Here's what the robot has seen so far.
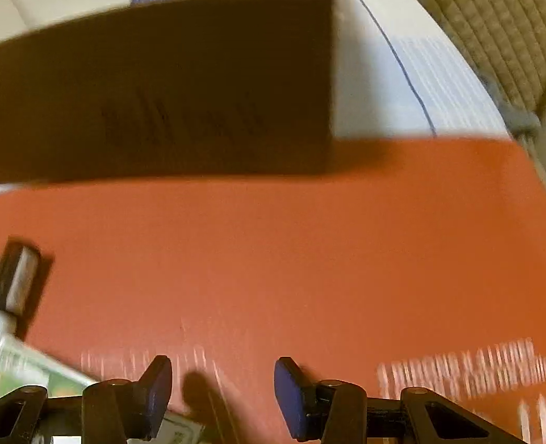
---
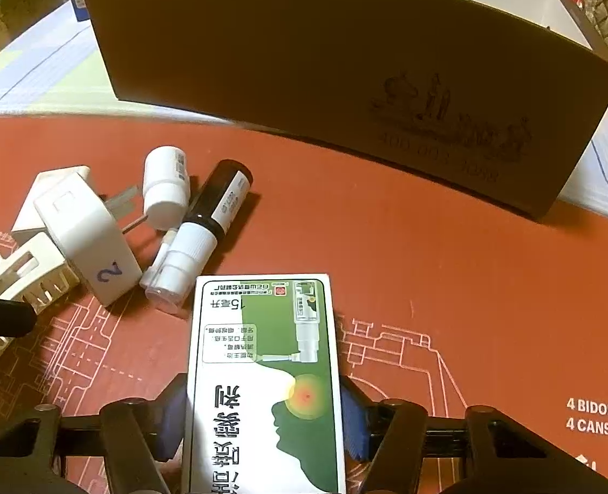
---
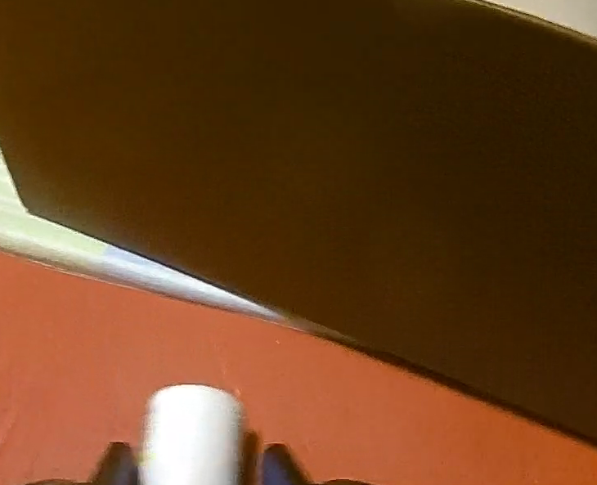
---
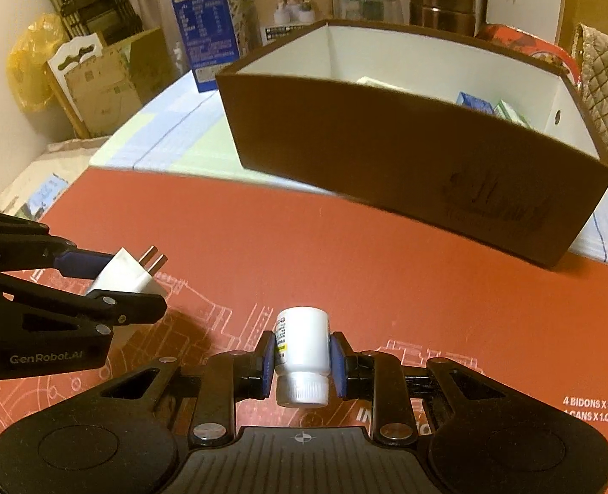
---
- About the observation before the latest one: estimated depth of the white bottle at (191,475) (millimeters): 122
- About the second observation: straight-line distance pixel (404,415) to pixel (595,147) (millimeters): 350
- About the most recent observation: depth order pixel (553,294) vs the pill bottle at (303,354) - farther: pixel (553,294)
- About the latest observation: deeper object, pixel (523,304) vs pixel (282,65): pixel (282,65)
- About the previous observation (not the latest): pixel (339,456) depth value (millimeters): 170
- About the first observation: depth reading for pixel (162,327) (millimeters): 191
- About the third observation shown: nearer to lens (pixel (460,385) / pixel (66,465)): pixel (66,465)
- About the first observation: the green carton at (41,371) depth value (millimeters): 143
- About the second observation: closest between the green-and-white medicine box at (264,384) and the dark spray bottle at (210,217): green-and-white medicine box
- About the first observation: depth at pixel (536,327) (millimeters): 176
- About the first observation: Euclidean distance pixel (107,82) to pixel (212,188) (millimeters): 92
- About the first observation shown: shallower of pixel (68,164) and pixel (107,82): pixel (107,82)
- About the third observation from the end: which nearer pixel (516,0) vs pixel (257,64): pixel (257,64)
